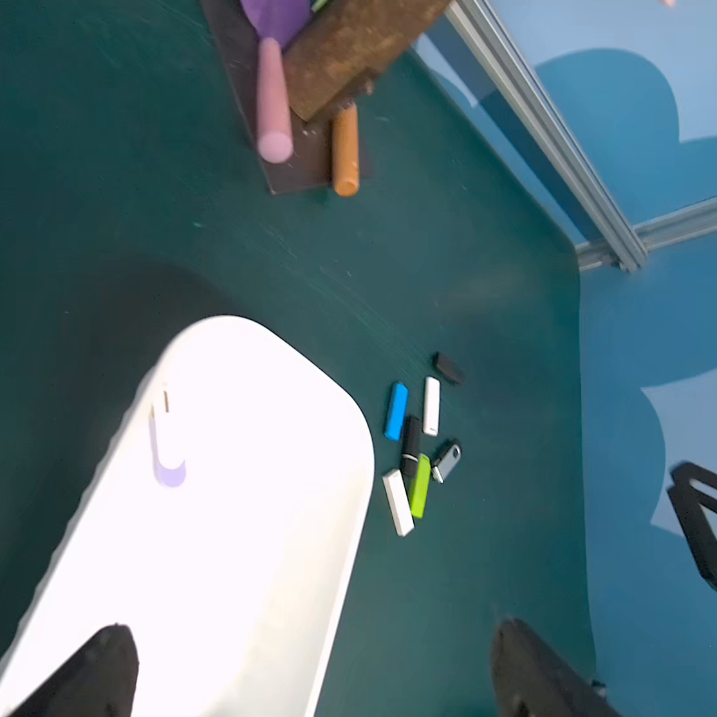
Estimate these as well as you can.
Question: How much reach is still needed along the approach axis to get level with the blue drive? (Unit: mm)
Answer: About 301 mm

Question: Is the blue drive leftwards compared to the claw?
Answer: No

